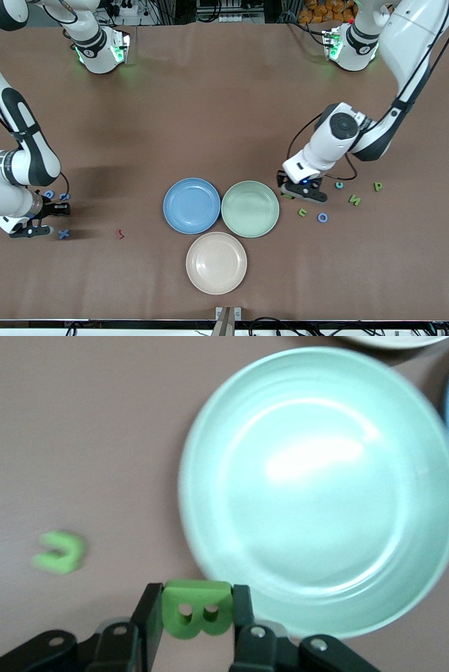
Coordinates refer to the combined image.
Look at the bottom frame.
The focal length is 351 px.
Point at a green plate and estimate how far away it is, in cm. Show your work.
Position in the image: (234, 425)
Endpoints: (208, 400), (436, 580)
Span in the image = sqrt((436 - 208)**2 + (580 - 400)**2) = 290 px
Physical span ~ 20.4 cm
Distance from the camera = focal length * physical span / span in the image = 351 * 20.4 / 290 = 24.7 cm
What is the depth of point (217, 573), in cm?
23.2
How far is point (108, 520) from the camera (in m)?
0.242
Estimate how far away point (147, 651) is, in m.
0.127
